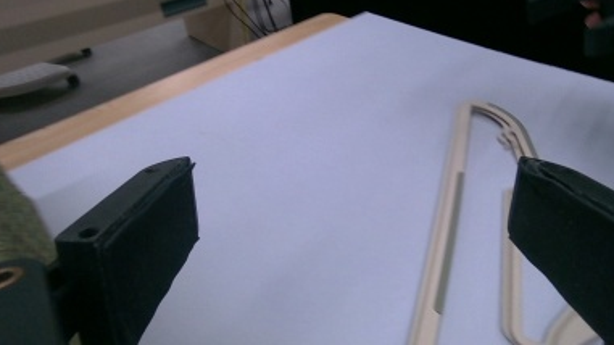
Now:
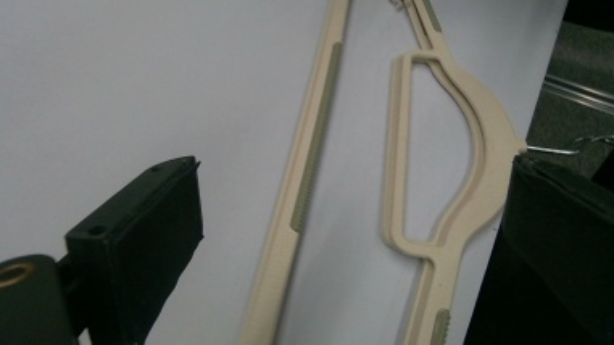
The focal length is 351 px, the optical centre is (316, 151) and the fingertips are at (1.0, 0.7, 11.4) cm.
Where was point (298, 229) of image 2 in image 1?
[439, 312]
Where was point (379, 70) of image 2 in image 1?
[493, 197]
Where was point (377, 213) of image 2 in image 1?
[499, 312]
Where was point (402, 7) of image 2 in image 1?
[509, 147]
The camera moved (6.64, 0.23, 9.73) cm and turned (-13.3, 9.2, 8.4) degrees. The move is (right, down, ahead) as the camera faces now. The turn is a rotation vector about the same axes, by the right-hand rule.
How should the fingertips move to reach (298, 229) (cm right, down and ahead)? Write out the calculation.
Match in image 1: (439, 312)
Lens distortion: small
Without the rotation = (439, 312) rotated by (13.3, -9.2, -8.4) degrees = (387, 204)
Disparity in x = 387 - 298 = 89 px
Pixels from centre = 387 - 316 = 71 px
Depth = (focal length * move right - pixels from centre * move ahead) / disparity = (351 * 6.64 - 71 * 9.73) / 89 = (2330.64 - 690.83) / 89 = 1639.81 / 89 = 18.4 cm
Right of the camera = (x - centre x) * depth / focal length = (298 - 316) * 18.4 / 351 = -0.9 cm
Down from the camera = (y - centre y) * depth / focal length = (229 - 151) * 18.4 / 351 = 4.1 cm
Offset = (right, down, depth) - fingertips = (-0.9, 4.1, 18.4) - (1.0, 0.7, 11.4) = (-1.9, 3.4, 7.0) cm
Between the fingers? no
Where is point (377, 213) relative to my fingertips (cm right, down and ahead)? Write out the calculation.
Match in image 1: (499, 312)
Lens distortion: small
Without the rotation = (499, 312) rotated by (13.3, -9.2, -8.4) degrees = (436, 194)
Disparity in x = 436 - 377 = 59 px
Pixels from centre = 436 - 316 = 120 px
Depth = (focal length * move right - pixels from centre * move ahead) / disparity = (351 * 6.64 - 120 * 9.73) / 59 = (2330.64 - 1167.6) / 59 = 1163.04 / 59 = 19.7 cm
Right of the camera = (x - centre x) * depth / focal length = (377 - 316) * 19.7 / 351 = 3.4 cm
Down from the camera = (y - centre y) * depth / focal length = (213 - 151) * 19.7 / 351 = 3.5 cm
Offset = (right, down, depth) - fingertips = (3.4, 3.5, 19.7) - (1.0, 0.7, 11.4) = (2.4, 2.8, 8.3) cm
Between the fingers? no
